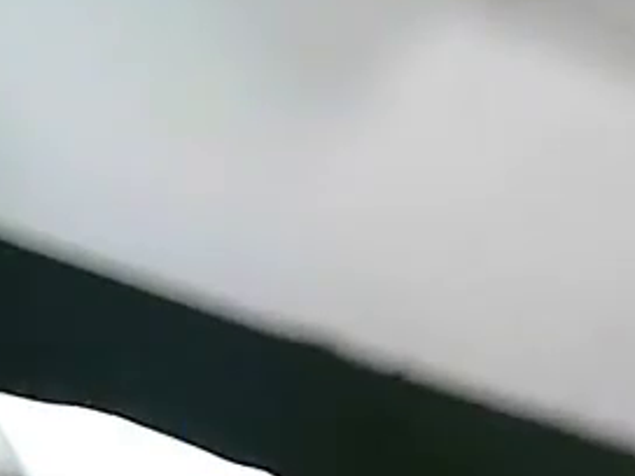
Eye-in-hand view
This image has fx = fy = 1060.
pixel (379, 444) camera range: 51.5 centimetres
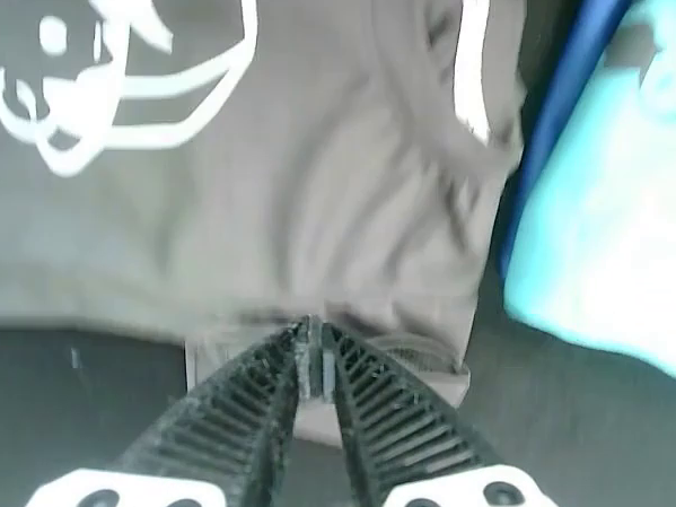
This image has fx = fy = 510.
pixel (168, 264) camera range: 23.1 centimetres
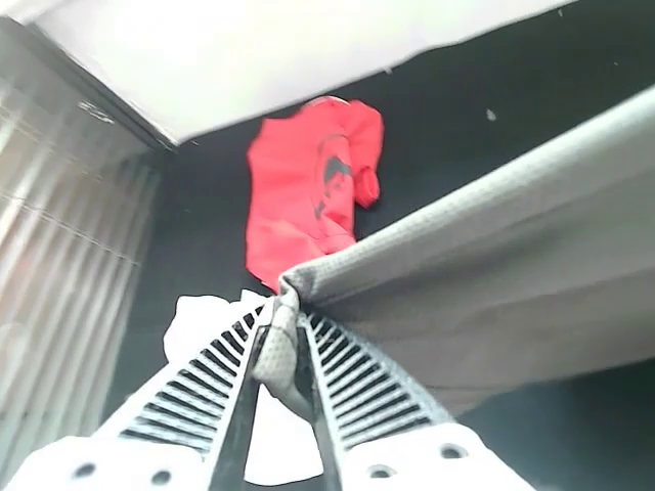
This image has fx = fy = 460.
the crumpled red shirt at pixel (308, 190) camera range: 54.6 centimetres
